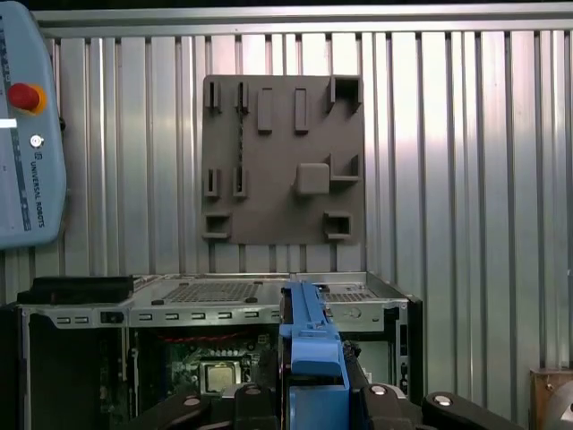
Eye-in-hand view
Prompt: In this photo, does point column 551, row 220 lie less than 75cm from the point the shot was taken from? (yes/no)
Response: Yes.

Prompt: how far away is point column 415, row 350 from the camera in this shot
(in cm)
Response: 29.7cm.

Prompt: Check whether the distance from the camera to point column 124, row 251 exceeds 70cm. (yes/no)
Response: No.

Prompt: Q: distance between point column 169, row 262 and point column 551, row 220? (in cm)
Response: 50.5cm.

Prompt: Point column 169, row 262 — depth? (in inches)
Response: 18.1in.

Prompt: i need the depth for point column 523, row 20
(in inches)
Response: 18.3in.

